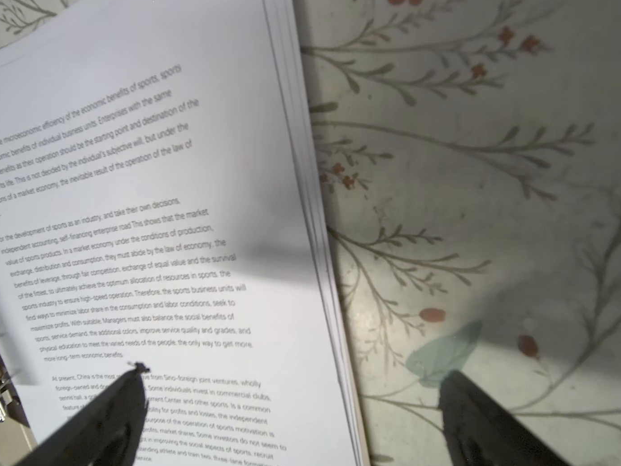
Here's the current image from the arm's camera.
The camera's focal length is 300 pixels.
Is the page at column 101, row 149 to your left, gripper-wise?
1. No
2. Yes
Answer:
2
How far forward, along the gripper's axis, is the page at column 101, row 149 from the tips of the jaws?
1. 7 cm
2. 3 cm
3. 5 cm
4. 12 cm
Answer:
1
